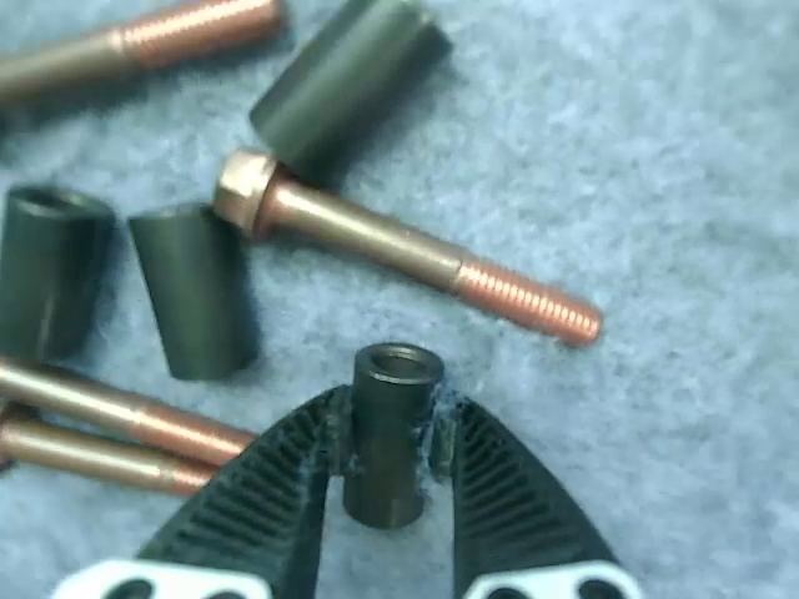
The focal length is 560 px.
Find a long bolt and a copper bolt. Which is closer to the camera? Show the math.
Long bolt: at (56, 389), depth ≈ 12.1 cm
Copper bolt: at (256, 196), depth ≈ 9.5 cm
Compare the depths: 9.5 < 12.1
Closer to the camera: copper bolt
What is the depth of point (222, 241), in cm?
10.7
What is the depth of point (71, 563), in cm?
14.7
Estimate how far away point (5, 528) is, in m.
0.147
